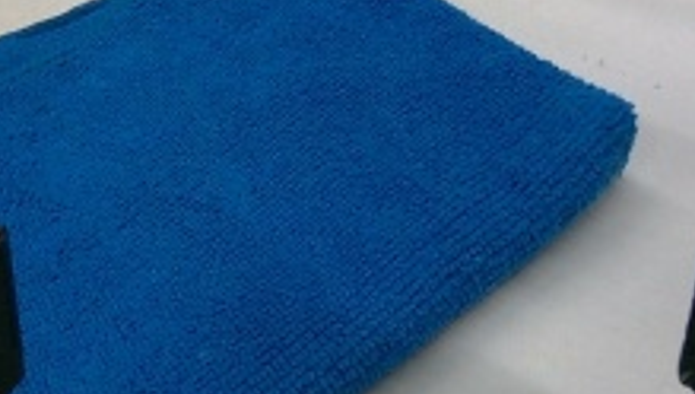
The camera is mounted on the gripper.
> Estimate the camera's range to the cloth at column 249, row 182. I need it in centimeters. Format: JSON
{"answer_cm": 17.1}
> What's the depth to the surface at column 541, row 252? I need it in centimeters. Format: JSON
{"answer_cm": 15.7}
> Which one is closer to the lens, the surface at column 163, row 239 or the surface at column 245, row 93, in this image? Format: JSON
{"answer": "surface at column 163, row 239"}
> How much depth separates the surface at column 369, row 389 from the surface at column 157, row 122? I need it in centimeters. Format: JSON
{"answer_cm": 4.5}
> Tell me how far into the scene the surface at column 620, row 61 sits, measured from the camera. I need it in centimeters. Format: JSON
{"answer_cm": 18.7}
